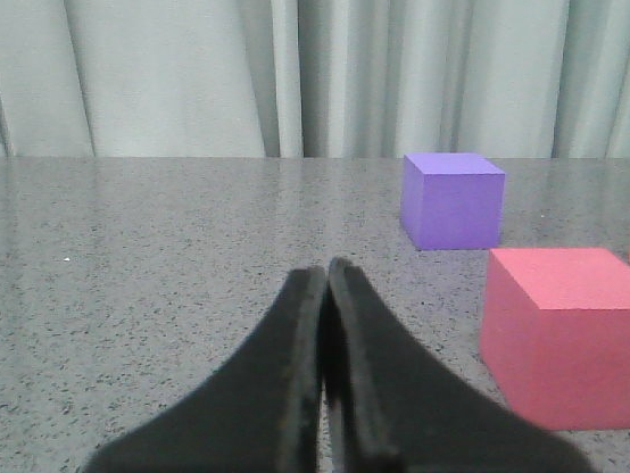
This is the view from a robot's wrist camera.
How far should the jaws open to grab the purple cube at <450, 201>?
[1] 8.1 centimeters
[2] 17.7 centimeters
[1]
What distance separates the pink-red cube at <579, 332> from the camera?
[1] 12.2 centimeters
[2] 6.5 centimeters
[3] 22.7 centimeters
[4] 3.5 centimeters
[3]
